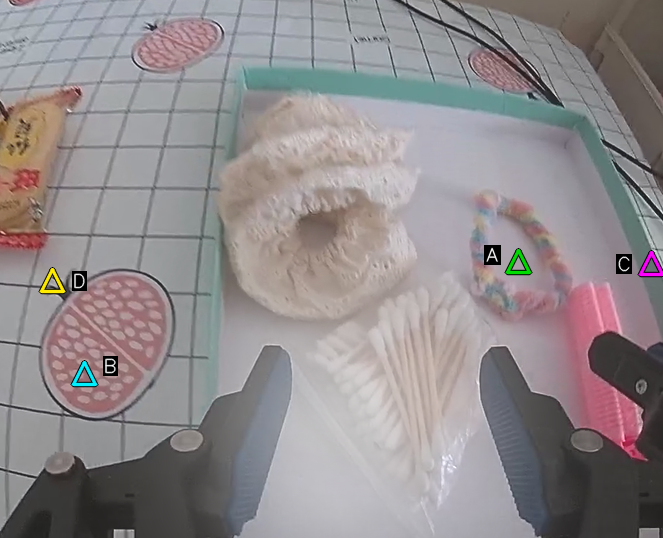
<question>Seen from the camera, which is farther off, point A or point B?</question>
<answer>Between point A and point B, the object deeper in the scene is point A.</answer>
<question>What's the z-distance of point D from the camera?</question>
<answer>The camera sees point D at a depth of 18.4 centimetres.</answer>
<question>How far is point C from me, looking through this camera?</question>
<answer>Point C has a depth from the camera of 20.6 centimetres.</answer>
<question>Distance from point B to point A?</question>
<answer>A string stretched from point A to point B would measure 22.0 centimetres.</answer>
